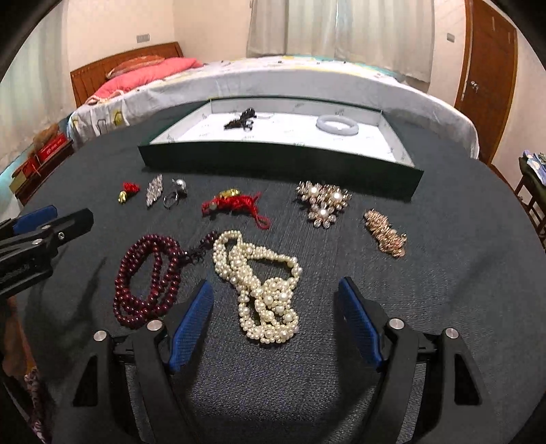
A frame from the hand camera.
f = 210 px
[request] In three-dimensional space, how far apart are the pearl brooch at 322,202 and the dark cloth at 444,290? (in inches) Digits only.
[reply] 4.8
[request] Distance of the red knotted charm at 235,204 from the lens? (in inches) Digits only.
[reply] 6.5
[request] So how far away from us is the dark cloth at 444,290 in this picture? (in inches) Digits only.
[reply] 4.4
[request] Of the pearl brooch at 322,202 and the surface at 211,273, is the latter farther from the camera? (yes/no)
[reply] No
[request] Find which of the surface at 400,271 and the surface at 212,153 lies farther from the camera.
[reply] surface at 212,153
